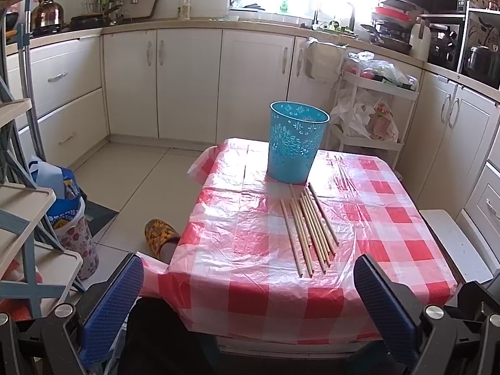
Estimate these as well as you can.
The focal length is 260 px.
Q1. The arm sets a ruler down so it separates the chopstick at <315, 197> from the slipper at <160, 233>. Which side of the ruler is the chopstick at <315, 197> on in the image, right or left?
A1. right

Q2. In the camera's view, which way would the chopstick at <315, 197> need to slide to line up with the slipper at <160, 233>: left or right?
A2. left

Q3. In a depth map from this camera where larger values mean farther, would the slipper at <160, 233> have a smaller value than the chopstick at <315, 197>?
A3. no

